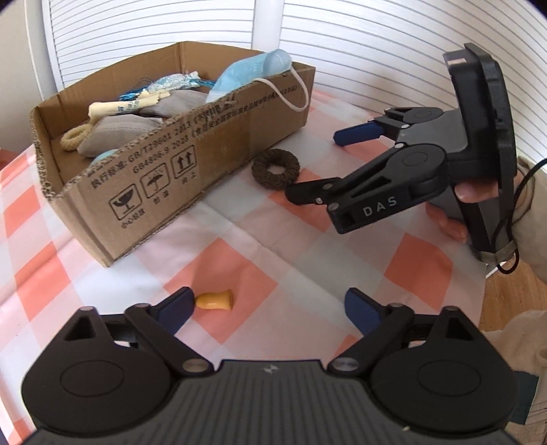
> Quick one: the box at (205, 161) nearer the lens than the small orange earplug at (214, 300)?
no
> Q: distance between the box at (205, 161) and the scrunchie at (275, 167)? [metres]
0.074 metres
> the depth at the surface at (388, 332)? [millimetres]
73 millimetres
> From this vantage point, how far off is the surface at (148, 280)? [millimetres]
160 millimetres
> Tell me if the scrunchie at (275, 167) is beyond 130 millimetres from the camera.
yes
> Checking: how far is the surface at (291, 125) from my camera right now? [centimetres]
24.9 centimetres
